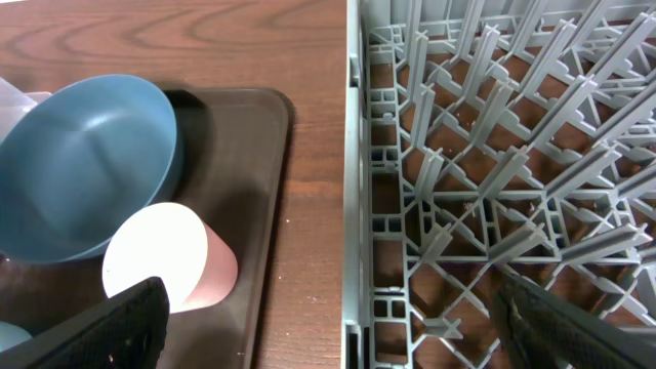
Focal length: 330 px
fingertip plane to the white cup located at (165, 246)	11.5 cm
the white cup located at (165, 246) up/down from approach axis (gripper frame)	6.2 cm down
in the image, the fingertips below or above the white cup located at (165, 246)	below
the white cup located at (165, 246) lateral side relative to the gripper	left
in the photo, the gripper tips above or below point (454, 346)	above
